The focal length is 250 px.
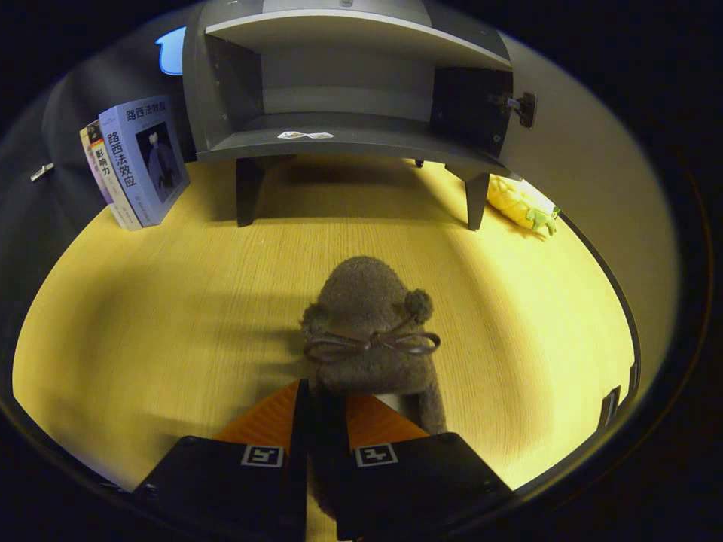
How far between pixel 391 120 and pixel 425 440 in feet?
1.502

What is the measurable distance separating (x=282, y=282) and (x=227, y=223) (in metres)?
0.140

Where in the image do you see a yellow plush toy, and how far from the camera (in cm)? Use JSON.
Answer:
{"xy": [523, 205], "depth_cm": 32.9}

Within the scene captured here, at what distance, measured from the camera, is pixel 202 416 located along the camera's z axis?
121mm

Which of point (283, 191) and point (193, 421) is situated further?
point (283, 191)

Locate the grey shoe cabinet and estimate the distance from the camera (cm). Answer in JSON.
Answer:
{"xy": [353, 139], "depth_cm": 20.1}

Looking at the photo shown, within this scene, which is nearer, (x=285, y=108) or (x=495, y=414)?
(x=495, y=414)

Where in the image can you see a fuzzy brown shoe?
(370, 331)

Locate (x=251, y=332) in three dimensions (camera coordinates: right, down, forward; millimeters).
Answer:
(-87, 57, 179)

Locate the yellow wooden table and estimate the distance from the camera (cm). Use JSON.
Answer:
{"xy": [150, 331], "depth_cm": 16.1}

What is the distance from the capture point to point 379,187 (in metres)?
0.366

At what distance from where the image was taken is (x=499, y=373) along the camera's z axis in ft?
0.576

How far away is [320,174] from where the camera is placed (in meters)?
0.387

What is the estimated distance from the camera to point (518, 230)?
0.346 m

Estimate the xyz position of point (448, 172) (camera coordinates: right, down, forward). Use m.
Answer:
(0.187, -0.233, 0.454)

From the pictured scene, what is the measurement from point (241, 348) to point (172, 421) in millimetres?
96

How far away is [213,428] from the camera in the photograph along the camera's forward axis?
0.117 metres

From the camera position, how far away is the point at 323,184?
0.360 meters

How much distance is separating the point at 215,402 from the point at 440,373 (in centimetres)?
17.4

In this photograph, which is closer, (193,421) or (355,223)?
(193,421)

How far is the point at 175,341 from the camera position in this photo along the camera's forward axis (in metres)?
0.161
